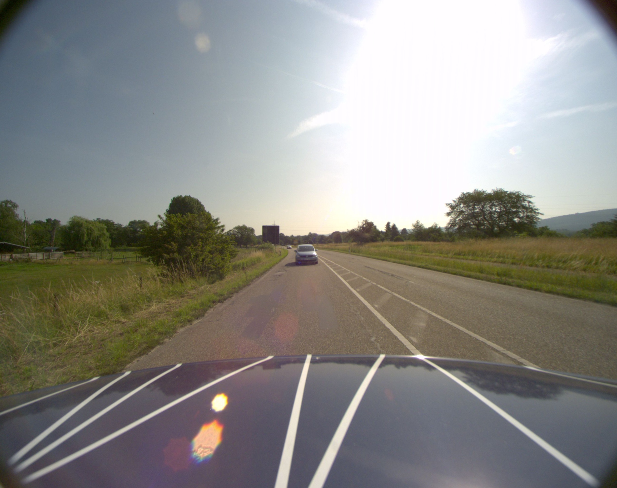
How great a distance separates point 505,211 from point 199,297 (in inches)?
2703

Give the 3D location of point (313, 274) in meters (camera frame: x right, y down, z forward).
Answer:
(0.20, 1.54, 11.88)

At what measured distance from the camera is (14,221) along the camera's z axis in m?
53.0

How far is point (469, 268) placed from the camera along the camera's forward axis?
1222 cm

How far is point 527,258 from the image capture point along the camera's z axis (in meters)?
14.4

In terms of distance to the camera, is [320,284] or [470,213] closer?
[320,284]

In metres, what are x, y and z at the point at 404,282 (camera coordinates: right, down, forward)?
(3.76, 1.42, 8.62)

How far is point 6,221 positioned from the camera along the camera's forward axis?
170 ft

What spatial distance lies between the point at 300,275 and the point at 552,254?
15.4 m

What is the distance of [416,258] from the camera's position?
1717 cm

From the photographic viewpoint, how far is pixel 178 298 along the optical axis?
7.67m

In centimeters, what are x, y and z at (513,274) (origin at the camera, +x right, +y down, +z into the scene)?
(919, 129, 978)

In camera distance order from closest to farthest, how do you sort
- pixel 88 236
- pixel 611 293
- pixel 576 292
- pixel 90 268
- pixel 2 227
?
1. pixel 611 293
2. pixel 576 292
3. pixel 90 268
4. pixel 2 227
5. pixel 88 236

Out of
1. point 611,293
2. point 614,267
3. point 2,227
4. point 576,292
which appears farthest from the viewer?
point 2,227

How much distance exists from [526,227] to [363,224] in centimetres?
3886

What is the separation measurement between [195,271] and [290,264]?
9116 millimetres

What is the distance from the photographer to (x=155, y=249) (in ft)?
35.4

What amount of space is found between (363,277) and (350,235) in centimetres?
5127

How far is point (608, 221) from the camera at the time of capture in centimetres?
5582

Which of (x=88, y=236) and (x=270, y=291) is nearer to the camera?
(x=270, y=291)

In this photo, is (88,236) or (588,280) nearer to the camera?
(588,280)

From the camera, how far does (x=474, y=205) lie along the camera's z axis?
5507cm

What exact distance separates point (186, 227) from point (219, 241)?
1.96 m
